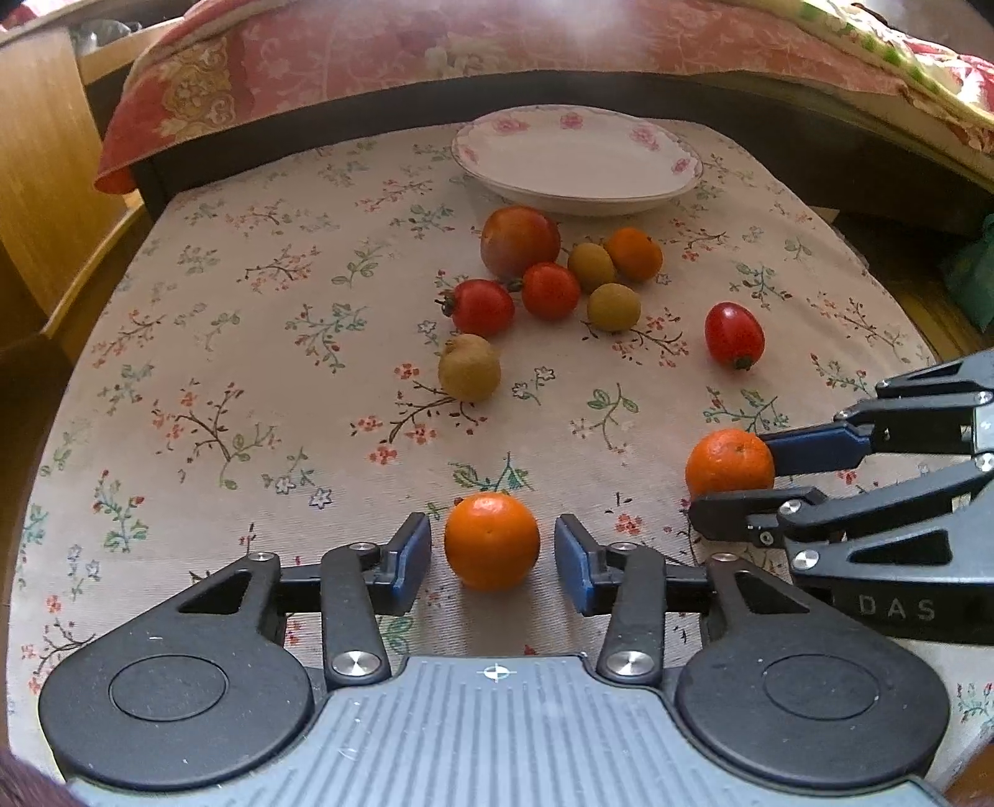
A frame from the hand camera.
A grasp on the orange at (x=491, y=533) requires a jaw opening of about 29 mm.
